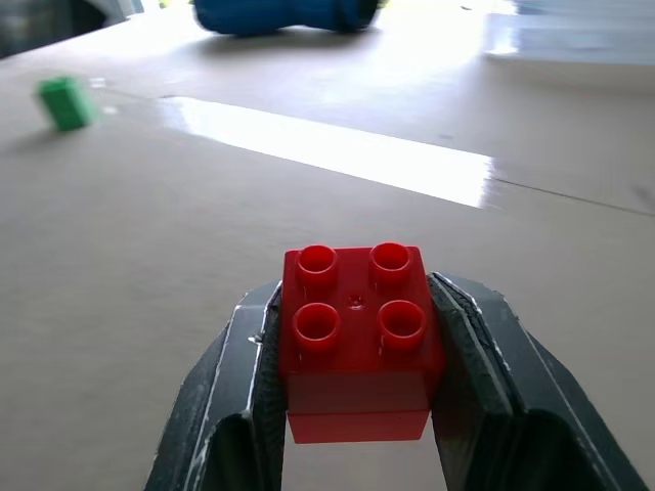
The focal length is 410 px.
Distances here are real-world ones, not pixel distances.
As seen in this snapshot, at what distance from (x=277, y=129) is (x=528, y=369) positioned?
0.315 metres

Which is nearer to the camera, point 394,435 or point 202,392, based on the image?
point 202,392

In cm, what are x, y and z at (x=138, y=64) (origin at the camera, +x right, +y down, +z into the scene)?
(-25.0, -25.0, 56.0)

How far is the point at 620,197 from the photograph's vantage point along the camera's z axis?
0.221m

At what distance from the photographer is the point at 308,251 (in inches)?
3.32

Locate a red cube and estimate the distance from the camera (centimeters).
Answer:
(357, 339), 7.5 centimeters

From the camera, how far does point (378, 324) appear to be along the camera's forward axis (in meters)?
0.072

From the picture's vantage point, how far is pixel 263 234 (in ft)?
0.776

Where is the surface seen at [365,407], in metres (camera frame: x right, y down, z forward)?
(0.009, 0.031, 0.079)

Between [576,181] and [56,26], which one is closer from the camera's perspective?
[576,181]

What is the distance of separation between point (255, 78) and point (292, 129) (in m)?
0.149

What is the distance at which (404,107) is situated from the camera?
0.344 m

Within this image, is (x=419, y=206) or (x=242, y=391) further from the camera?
(x=419, y=206)

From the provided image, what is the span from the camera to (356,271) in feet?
0.279

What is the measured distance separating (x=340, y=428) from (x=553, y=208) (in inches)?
7.62

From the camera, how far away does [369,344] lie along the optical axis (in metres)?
0.074

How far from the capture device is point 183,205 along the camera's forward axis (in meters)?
0.273
